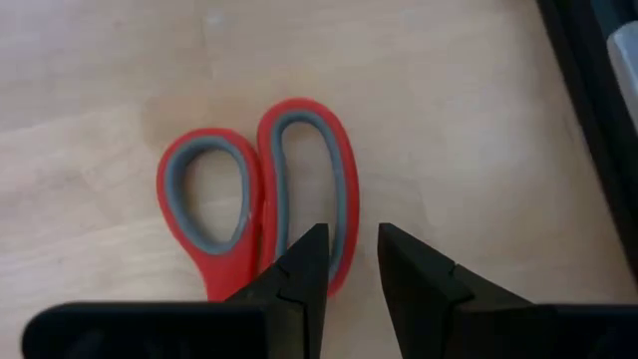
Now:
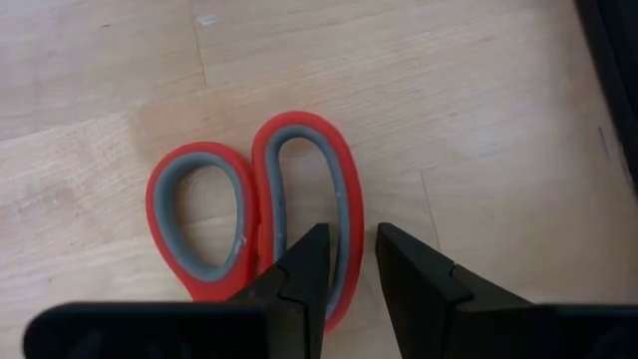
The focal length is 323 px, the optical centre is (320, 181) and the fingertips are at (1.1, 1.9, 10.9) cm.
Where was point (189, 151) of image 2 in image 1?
[198, 135]
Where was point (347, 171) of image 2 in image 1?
[344, 152]
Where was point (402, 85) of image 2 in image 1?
[391, 79]
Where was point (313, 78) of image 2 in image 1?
[311, 72]
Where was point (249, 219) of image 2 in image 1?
[254, 198]
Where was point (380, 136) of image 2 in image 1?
[373, 122]
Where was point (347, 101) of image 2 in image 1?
[342, 92]
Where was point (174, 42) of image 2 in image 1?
[182, 39]
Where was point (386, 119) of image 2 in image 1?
[378, 108]
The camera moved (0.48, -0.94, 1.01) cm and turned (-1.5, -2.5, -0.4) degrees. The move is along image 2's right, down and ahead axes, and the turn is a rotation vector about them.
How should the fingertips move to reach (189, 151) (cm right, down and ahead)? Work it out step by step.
Match in image 1: (198, 135)
Lens distortion: small
Without the rotation = (198, 135) rotated by (1.5, 2.5, 0.4) degrees = (214, 126)
Shift in x = 214 − 189 = 25 px
Pixels from centre = 214 − 320 = -106 px
Depth = (focal length × move right − pixels from centre × move ahead) / shift = (323 × 0.48 − (-106) × 1.01) / 25 = (155.04 − (-107.06)) / 25 = 262.1 / 25 = 10.5 cm
Right of the camera = (x − centre x) × depth / focal length = (189 − 320) × 10.5 / 323 = -4.3 cm
Down from the camera = (y − centre y) × depth / focal length = (151 − 181) × 10.5 / 323 = -1.0 cm
Offset = (right, down, depth) − fingertips = (-4.3, -1.0, 10.5) − (1.1, 1.9, 10.9) = (-5.4, -2.9, -0.4) cm
Between the fingers? no
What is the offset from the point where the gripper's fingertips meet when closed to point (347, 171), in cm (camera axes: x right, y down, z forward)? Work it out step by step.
Match in image 1: (344, 152)
Lens distortion: small
Without the rotation = (344, 152) rotated by (1.5, 2.5, 0.4) degrees = (359, 144)
Shift in y = 144 − 171 = -27 px
Pixels from centre = 144 − 181 = -37 px
Depth = (focal length × move down − pixels from centre × move ahead) / shift = (323 × (-0.94) − (-37) × 1.01) / (-27) = (-303.62 − (-37.37)) / (-27) = -266.25 / (-27) = 9.9 cm
Right of the camera = (x − centre x) × depth / focal length = (347 − 320) × 9.9 / 323 = 0.8 cm
Down from the camera = (y − centre y) × depth / focal length = (171 − 181) × 9.9 / 323 = -0.3 cm
Offset = (right, down, depth) − fingertips = (0.8, -0.3, 9.9) − (1.1, 1.9, 10.9) = (-0.3, -2.2, -1.0) cm
Between the fingers? no
